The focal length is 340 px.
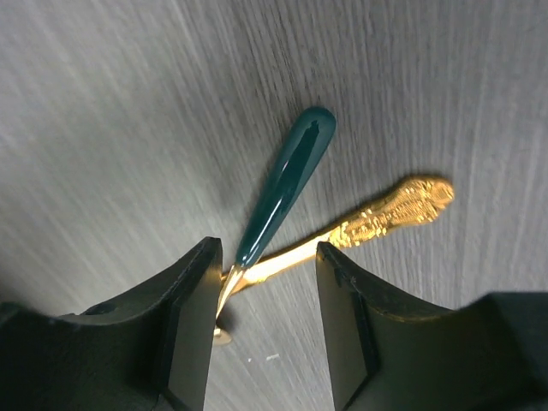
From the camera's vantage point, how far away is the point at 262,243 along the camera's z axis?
0.16 metres

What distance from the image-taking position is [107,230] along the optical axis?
17.4 centimetres

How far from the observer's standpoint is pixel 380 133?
0.451 feet

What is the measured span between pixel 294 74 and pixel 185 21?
0.139 feet

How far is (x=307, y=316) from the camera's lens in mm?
212

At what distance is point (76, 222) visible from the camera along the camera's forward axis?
172 millimetres

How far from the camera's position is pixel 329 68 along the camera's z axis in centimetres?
12.3

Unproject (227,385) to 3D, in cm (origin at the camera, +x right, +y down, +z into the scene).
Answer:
(-3.9, 14.5, 27.1)

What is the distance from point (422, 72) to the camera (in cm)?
12.3

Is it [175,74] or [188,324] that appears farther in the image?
[175,74]

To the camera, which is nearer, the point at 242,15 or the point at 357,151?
the point at 242,15

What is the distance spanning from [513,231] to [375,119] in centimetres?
9.8

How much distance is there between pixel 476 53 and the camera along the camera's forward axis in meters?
0.12

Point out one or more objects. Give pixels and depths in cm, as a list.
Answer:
- gold spoon (385, 214): 15.7 cm

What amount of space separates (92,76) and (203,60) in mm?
44

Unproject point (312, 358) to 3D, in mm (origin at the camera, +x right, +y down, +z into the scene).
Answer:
(27, 109, 241)

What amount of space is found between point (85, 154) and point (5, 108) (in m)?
0.03

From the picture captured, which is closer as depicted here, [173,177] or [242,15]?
[242,15]
